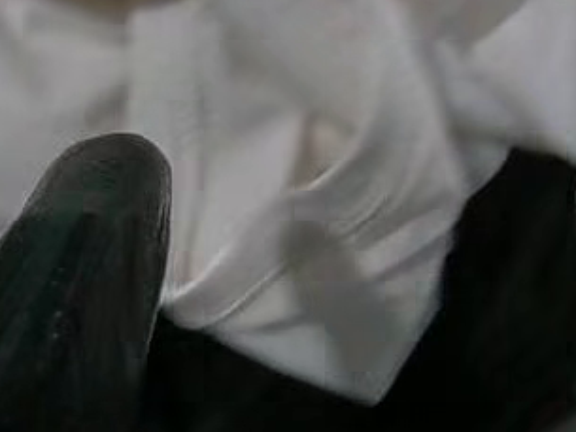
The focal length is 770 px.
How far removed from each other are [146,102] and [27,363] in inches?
4.24

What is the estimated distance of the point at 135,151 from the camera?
0.307 feet

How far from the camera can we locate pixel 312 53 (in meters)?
0.15

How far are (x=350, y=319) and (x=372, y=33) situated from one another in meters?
0.07

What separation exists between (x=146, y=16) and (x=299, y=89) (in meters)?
0.04

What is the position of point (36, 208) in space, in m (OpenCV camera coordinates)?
(-0.026, -0.001, 0.079)

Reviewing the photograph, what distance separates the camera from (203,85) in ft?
0.53

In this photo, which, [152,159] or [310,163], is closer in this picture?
[152,159]

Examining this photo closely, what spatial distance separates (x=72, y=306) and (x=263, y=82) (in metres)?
0.10

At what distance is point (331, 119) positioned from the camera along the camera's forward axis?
0.530ft

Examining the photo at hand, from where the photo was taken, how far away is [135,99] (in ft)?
0.54

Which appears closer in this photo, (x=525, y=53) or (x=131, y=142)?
(x=131, y=142)

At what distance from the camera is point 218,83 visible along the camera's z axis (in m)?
0.16

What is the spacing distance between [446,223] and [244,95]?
0.06 meters

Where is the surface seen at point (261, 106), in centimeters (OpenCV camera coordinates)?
(-0.6, -2.4, 16.3)

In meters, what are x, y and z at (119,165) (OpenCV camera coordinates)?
(-0.020, -0.006, 0.090)

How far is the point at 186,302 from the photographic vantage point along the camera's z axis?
0.18 metres

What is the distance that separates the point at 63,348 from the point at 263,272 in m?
0.11

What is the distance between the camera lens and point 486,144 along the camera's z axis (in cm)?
17.9

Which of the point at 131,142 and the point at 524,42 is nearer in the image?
the point at 131,142

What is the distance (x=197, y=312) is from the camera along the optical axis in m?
0.18
